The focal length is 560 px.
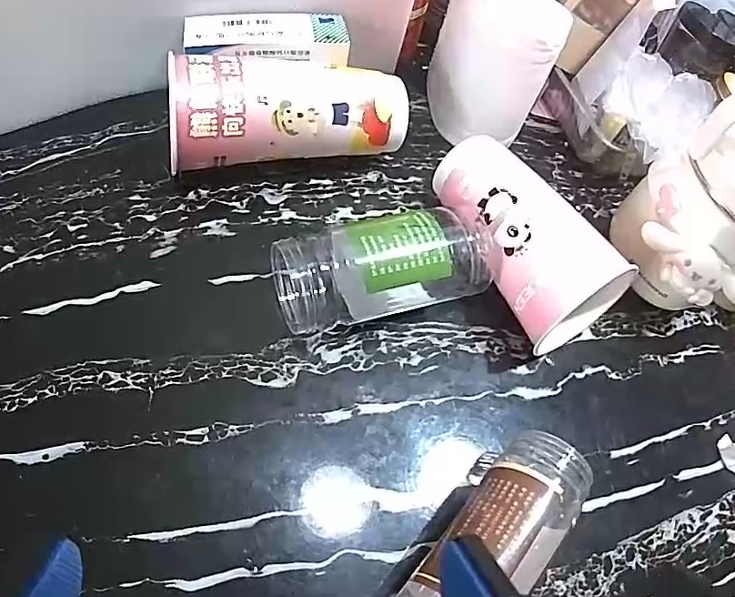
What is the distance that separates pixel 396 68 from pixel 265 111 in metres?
0.18

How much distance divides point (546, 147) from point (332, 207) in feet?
0.71

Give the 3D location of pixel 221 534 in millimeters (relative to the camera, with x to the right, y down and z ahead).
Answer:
(-79, 130, 282)

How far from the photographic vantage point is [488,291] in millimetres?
391

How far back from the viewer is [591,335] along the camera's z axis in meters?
0.39

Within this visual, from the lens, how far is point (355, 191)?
410 millimetres

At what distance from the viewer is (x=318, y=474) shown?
1.015ft

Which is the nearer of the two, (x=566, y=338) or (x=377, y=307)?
(x=377, y=307)

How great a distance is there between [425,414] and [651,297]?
215 mm

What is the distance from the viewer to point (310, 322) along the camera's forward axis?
31.9cm

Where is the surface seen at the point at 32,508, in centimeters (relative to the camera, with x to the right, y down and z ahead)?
(-19.1, 11.8, 26.4)

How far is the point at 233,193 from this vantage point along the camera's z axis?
0.39 metres

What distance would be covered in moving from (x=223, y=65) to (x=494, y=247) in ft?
0.69

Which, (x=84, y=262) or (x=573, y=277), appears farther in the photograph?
(x=84, y=262)

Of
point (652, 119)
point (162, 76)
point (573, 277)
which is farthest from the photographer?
point (162, 76)

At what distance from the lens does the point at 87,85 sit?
0.39 metres

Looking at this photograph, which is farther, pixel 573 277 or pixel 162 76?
pixel 162 76

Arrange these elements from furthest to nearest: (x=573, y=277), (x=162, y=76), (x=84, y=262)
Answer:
(x=162, y=76), (x=84, y=262), (x=573, y=277)

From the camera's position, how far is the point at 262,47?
1.226ft

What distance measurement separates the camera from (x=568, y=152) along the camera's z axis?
48.3 cm

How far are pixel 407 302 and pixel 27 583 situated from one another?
27.9 centimetres

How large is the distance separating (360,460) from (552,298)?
0.486ft

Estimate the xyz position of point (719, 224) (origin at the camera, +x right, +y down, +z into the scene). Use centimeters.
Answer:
(23.7, -5.7, 31.9)
